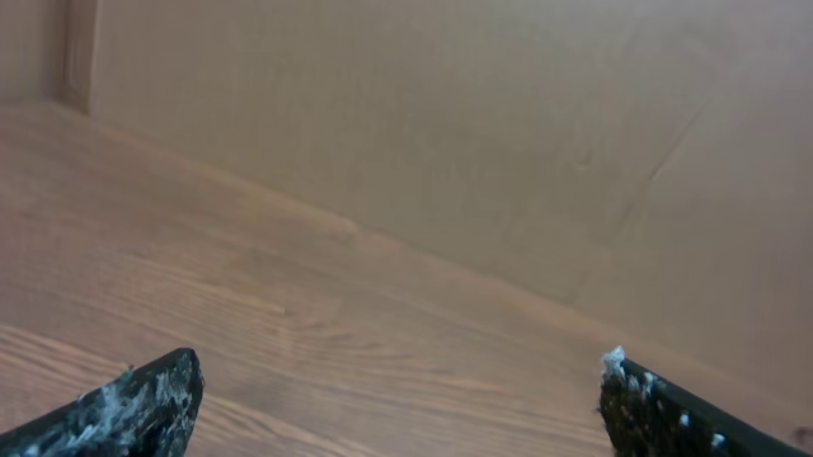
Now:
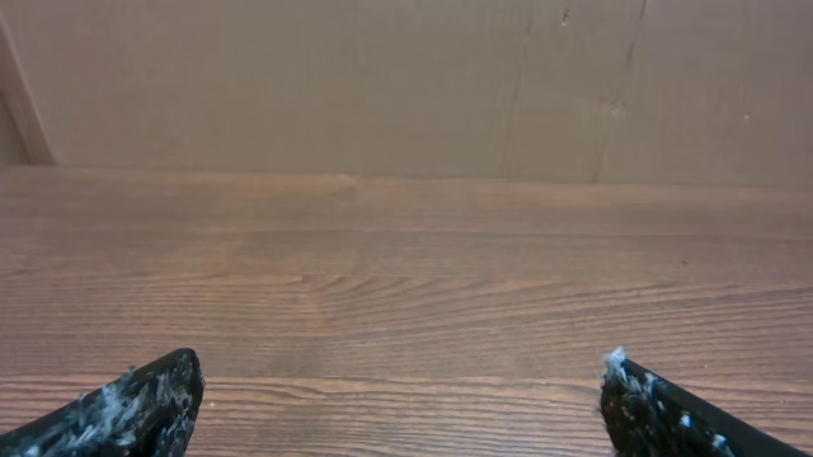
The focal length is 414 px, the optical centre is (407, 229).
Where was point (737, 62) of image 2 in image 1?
[714, 248]
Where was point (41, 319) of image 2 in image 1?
[34, 270]
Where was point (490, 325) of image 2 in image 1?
[440, 416]
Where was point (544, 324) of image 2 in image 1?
[487, 430]
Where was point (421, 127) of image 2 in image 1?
[433, 204]
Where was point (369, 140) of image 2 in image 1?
[383, 198]
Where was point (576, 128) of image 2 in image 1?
[565, 254]
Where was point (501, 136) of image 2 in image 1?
[499, 237]
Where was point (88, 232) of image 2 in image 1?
[100, 196]
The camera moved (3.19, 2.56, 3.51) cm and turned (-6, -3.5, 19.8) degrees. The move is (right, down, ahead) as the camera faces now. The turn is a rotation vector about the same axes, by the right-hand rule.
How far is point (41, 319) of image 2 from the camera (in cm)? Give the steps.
Match in image 1: (34, 270)
Lens distortion: small
With the camera's turn undone = (34, 270) rotated by (6, 3.5, -19.8) degrees = (109, 338)
Shift in x = 109 − 41 = 68 px
Pixels from centre = 109 − 407 = -298 px
Depth = (focal length × move right − pixels from centre × move ahead) ÷ shift = (414 × 3.19 − (-298) × 3.51) ÷ 68 = (1320.66 − (-1045.98)) ÷ 68 = 2366.64 ÷ 68 = 34.8 cm
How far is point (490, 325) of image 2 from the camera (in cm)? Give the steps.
Match in image 1: (440, 416)
Lens distortion: small
With the camera's turn undone = (440, 416) rotated by (6, 3.5, -19.8) degrees = (516, 343)
Shift in x = 516 − 490 = 26 px
Pixels from centre = 516 − 407 = 109 px
Depth = (focal length × move right − pixels from centre × move ahead) ÷ shift = (414 × 3.19 − 109 × 3.51) ÷ 26 = (1320.66 − 382.59) ÷ 26 = 938.07 ÷ 26 = 36.1 cm
